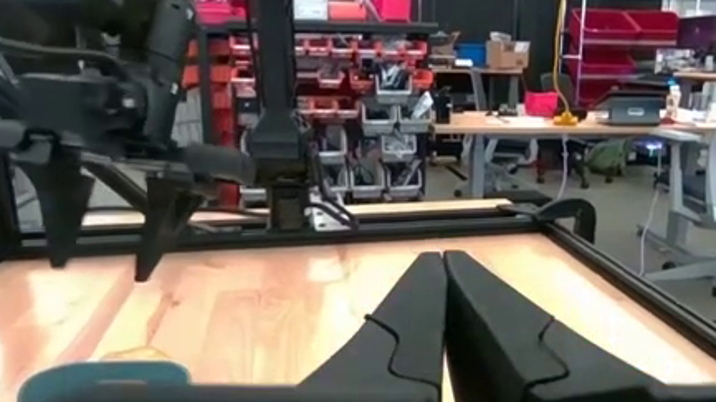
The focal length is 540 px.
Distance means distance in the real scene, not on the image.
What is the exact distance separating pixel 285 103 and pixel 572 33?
3.372 meters

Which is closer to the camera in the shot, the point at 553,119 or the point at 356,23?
the point at 356,23

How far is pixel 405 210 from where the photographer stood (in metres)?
0.808

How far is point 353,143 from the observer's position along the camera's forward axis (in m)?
2.144

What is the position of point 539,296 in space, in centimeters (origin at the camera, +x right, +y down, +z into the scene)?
(19.4, 10.2, 56.1)

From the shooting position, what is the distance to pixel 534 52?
12.419 feet

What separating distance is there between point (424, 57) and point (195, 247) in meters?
1.580

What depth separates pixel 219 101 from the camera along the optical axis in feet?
7.654

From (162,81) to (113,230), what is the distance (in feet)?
1.342

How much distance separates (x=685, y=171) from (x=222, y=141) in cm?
197.6

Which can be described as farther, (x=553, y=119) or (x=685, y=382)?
(x=553, y=119)

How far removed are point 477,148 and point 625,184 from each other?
1.901 m

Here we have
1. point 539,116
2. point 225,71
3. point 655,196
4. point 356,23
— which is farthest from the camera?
point 655,196

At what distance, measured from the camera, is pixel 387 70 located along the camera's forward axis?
6.754 feet

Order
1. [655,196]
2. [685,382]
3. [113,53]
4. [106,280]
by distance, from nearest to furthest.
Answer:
[113,53] < [685,382] < [106,280] < [655,196]

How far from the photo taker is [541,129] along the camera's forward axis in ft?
7.441

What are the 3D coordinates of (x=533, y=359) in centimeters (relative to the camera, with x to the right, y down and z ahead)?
(2.1, 1.9, 6.2)

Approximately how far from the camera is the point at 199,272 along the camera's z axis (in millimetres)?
638

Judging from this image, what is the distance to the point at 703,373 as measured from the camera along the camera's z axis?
42.4 cm

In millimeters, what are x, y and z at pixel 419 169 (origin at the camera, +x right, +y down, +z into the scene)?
(255, -131, 2198)

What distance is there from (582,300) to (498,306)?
529 mm

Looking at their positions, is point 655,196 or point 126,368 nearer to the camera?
point 126,368

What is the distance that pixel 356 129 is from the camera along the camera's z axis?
2118 mm
